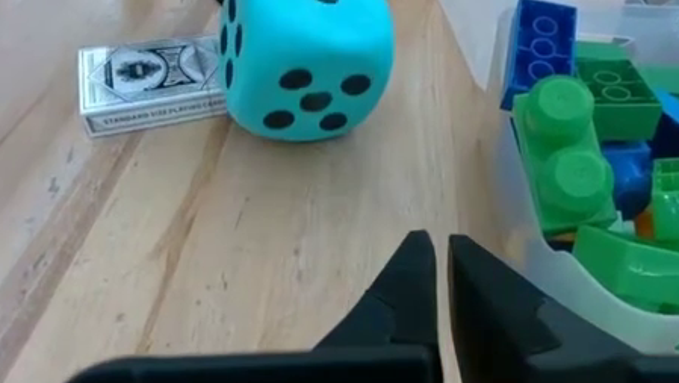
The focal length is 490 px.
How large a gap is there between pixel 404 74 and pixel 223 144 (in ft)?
0.46

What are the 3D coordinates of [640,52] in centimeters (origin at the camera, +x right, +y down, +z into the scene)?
(18.4, -8.5, 27.6)

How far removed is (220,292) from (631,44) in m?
0.27

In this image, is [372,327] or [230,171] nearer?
[372,327]

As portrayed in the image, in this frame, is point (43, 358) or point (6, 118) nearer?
point (43, 358)

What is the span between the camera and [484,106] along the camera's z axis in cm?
33.5

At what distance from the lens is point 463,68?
364 millimetres

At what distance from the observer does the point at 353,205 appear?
0.27 metres

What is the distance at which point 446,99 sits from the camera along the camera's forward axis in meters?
0.34

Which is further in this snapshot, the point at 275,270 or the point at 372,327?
the point at 275,270

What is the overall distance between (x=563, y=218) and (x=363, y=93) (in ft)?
0.42

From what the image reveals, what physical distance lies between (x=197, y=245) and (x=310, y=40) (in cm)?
11.5

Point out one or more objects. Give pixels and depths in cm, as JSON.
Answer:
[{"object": "white card box", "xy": [151, 85], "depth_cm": 30.5}]

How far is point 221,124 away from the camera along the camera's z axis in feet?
1.02

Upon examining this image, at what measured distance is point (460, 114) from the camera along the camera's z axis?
1.077 feet

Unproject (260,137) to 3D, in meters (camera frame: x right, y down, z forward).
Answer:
(-0.047, -0.033, 0.305)

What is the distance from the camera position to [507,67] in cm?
24.0

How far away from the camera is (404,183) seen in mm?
284
